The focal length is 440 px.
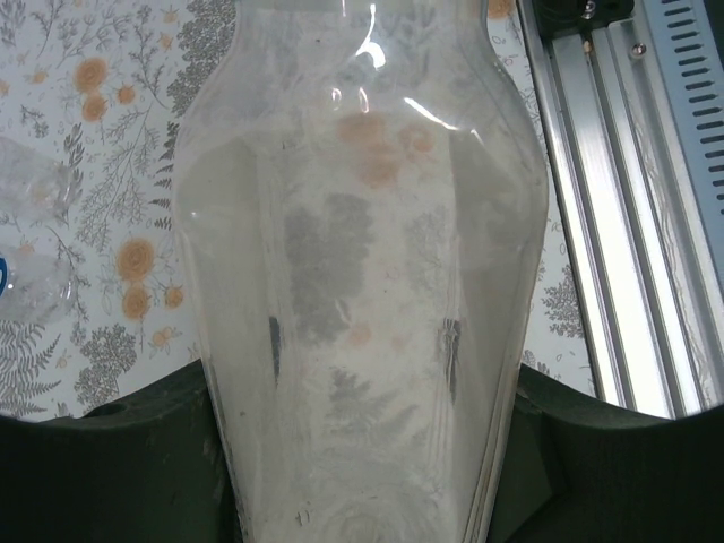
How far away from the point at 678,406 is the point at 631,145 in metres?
0.192

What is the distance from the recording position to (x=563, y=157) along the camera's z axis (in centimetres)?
34.5

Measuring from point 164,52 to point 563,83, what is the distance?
1.252ft

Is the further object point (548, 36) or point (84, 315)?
point (84, 315)

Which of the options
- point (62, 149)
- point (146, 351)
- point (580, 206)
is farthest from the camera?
point (62, 149)

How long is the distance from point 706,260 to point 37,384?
566 mm

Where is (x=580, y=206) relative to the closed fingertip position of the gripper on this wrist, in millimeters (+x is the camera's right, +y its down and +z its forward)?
(169, -69, 186)

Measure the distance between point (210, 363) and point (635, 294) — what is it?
1.044ft

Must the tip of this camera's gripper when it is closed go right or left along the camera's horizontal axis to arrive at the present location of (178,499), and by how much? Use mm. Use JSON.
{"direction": "left", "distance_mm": 30}

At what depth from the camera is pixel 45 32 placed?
48.9cm

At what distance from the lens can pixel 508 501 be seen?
8.2 centimetres

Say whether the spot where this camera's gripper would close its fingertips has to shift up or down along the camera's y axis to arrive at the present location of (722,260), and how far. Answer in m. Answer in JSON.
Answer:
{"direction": "up", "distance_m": 0.027}

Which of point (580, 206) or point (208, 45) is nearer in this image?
point (580, 206)

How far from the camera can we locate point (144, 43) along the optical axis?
1.494 ft

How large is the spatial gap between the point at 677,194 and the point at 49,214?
55.9 cm

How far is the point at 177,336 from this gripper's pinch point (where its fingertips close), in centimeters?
29.0

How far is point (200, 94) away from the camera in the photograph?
1.405ft

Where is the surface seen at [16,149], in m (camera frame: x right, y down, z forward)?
(-0.363, -0.131, 0.467)

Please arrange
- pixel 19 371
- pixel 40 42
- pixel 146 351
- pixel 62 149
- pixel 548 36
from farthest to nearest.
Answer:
pixel 40 42
pixel 62 149
pixel 19 371
pixel 146 351
pixel 548 36

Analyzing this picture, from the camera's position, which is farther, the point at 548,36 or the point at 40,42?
the point at 40,42

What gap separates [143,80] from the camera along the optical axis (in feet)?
1.466

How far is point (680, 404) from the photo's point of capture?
299 millimetres

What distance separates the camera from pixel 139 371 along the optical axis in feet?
1.277

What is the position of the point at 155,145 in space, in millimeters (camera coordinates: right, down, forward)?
(-197, -124, 429)

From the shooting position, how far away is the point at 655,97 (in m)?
0.337

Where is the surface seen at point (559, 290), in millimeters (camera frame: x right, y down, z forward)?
(150, 13, 328)

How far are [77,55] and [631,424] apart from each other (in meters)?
0.591
